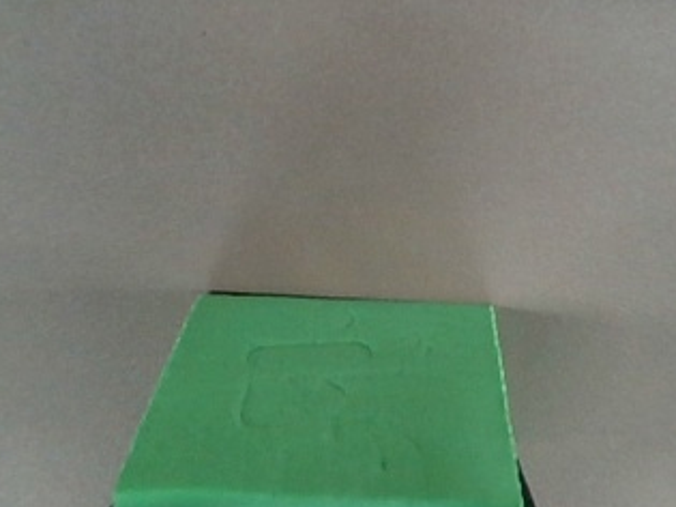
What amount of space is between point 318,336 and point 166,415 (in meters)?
0.033

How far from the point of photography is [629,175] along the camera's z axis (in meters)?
0.153

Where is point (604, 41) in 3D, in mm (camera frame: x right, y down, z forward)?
(47, -37, 142)

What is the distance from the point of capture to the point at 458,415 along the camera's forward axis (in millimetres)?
137

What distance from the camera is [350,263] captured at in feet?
0.555

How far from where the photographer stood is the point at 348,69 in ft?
0.493

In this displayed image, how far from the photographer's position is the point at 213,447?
130 millimetres

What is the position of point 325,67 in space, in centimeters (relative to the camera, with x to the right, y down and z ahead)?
(-0.2, -3.4, 15.1)

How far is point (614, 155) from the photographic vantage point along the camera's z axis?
0.498ft

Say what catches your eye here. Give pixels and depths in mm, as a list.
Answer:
- green block (318, 497): 121 mm

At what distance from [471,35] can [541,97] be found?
17 millimetres

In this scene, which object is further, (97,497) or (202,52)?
(97,497)

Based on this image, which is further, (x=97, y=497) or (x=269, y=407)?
(x=97, y=497)

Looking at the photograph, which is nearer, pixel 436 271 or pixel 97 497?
pixel 436 271

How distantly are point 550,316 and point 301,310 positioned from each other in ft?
0.166

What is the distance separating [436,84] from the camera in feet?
0.491

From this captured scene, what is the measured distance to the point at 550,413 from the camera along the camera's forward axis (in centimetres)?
18.1

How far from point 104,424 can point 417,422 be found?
3.55 inches
